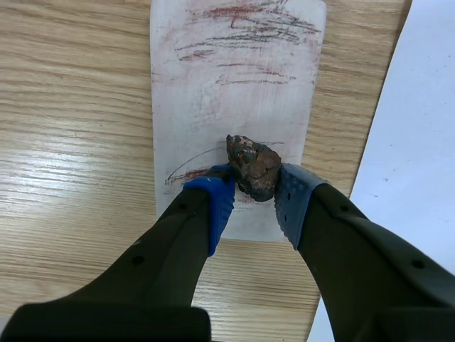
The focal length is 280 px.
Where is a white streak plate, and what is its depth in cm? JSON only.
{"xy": [234, 107], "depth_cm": 11.8}
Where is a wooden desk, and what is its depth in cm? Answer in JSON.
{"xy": [72, 128], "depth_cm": 12.3}
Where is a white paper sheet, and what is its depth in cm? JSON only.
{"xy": [419, 107], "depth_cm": 11.5}
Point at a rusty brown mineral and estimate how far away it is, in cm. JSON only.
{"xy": [254, 167], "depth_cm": 13.3}
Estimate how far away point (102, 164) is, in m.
0.130
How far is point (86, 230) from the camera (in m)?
0.146
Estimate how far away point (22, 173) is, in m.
0.133
